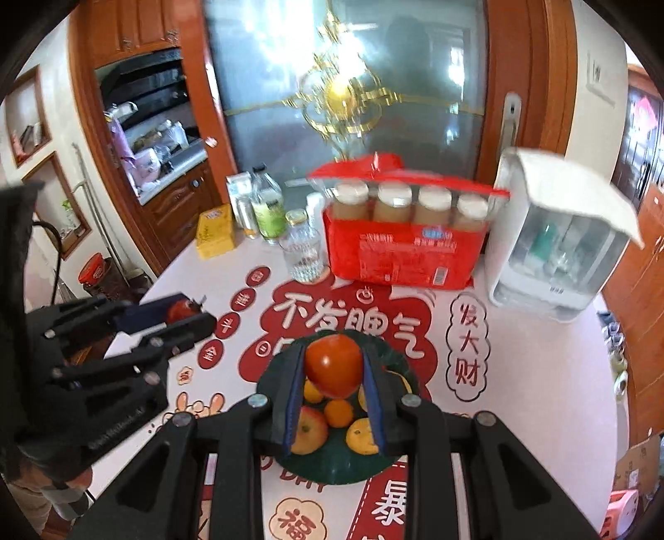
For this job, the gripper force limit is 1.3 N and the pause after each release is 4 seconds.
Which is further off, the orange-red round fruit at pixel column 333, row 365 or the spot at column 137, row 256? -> the spot at column 137, row 256
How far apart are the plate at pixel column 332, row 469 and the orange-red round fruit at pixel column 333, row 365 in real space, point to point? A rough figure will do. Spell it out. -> twenty-seven centimetres
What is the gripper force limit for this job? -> The gripper force limit is 1.3 N.
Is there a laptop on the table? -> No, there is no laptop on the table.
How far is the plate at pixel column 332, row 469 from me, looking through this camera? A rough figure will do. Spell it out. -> twenty-seven centimetres
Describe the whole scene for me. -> A black gripper is holding a tomato above a dark green plate of fruit on a white table with red Chinese lettering. Behind the plate are a red package of jars, a clear glass, some bottles, a yellow box and a white container with a see-through front. Glass doors with a gold ornament and wooden frames stand in the background, with a kitchen area visible to the left.
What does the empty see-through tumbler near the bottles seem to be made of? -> Clear glass or clear plastic
